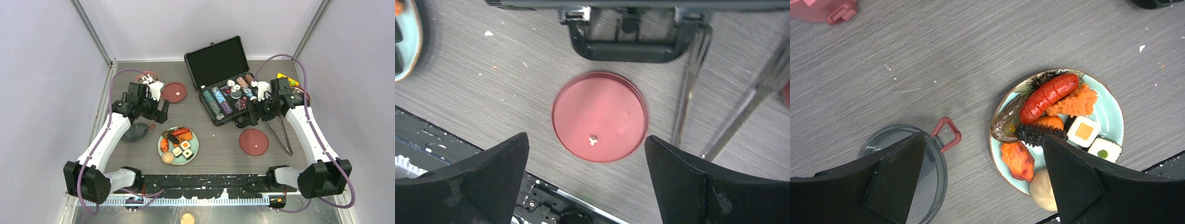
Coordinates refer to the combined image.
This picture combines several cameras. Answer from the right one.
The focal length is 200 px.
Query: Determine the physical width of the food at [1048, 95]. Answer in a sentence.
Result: A gripper closing on the food at [1048, 95] needs an opening of about 2.9 cm.
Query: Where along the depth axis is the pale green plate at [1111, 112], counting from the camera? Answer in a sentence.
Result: The camera sees the pale green plate at [1111, 112] at a depth of 29.3 cm.
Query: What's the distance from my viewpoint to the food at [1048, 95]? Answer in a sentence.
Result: The estimated depth of the food at [1048, 95] from the camera is 26.2 cm.
